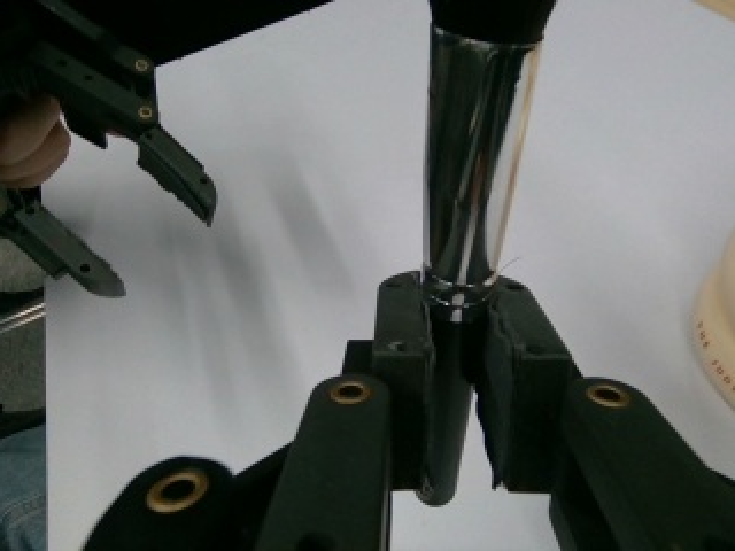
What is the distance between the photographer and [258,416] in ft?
0.805

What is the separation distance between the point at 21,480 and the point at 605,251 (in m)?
0.418

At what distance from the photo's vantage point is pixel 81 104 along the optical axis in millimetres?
212

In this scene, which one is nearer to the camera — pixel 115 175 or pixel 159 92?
pixel 115 175

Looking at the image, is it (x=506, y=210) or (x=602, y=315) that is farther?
(x=602, y=315)

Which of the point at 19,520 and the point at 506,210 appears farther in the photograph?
the point at 19,520

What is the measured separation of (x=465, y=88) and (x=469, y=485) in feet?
0.592

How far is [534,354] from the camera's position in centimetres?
7.3

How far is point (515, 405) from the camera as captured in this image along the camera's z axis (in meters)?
0.073

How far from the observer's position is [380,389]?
0.070m

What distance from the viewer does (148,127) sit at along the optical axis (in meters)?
0.212

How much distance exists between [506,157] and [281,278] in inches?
9.14

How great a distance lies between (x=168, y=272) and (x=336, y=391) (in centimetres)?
27.2

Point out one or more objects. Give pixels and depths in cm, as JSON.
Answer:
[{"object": "big makeup brush", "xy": [476, 173], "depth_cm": 7.3}]

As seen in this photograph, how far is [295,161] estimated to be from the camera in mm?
350

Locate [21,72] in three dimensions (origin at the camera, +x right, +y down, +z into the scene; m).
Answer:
(-0.136, -0.080, 0.205)

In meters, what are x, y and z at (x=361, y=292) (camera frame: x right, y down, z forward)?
(-0.003, 0.009, 0.275)

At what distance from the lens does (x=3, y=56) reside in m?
0.199
